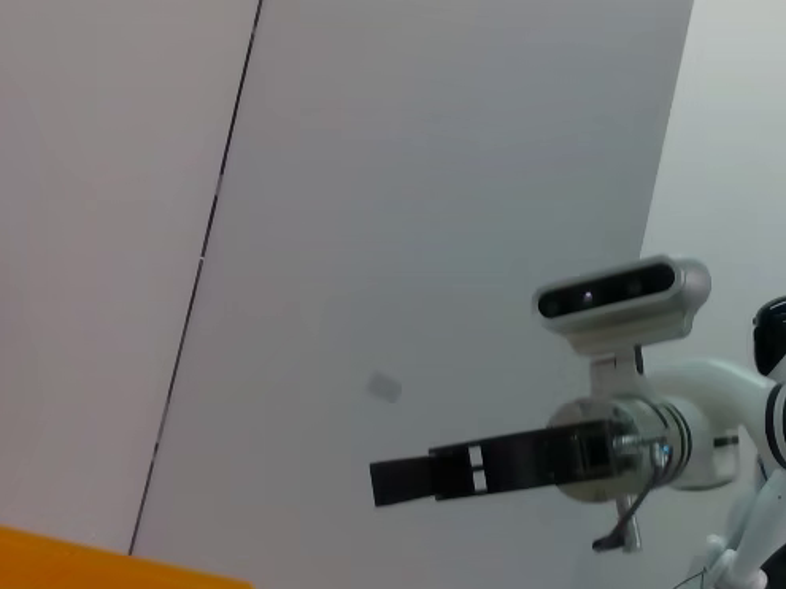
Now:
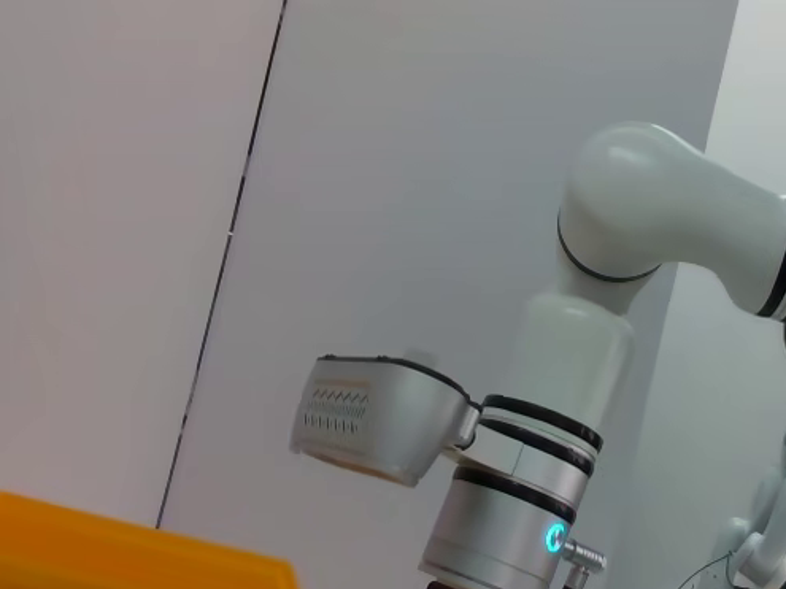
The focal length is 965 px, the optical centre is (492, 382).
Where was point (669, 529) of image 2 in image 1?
[647, 547]
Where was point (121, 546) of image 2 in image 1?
[87, 570]
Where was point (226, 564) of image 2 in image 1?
[189, 586]
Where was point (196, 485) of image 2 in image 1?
[167, 510]
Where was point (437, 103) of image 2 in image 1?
[399, 138]
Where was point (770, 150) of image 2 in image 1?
[739, 173]
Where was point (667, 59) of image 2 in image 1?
[619, 94]
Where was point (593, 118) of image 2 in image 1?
[549, 150]
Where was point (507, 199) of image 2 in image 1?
[467, 228]
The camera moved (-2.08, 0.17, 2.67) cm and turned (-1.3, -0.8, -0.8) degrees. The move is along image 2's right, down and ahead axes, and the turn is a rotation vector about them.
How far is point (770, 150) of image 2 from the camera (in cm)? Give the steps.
Same point in image 1: (739, 173)
Lens distortion: small
Corrected for the turn = (739, 173) rotated by (1.3, 0.8, 0.8) degrees = (758, 153)
Parallax in x = 758 − 770 = -12 px
Pixels from centre = 758 − 492 = 266 px
Depth = (focal length × move right − pixels from centre × move ahead) / parallax = (965 × (-2.08) − 266 × 2.67) / (-12) = (-2007.2 − 710.22) / (-12) = -2717.42 / (-12) = 226.5 cm
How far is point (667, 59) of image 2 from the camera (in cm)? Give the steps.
Same point in image 1: (619, 94)
Lens distortion: small
Corrected for the turn = (619, 94) rotated by (1.3, 0.8, 0.8) degrees = (638, 71)
Parallax in x = 638 − 667 = -29 px
Pixels from centre = 638 − 492 = 146 px
Depth = (focal length × move right − pixels from centre × move ahead) / parallax = (965 × (-2.08) − 146 × 2.67) / (-29) = (-2007.2 − 389.82) / (-29) = -2397.02 / (-29) = 82.7 cm
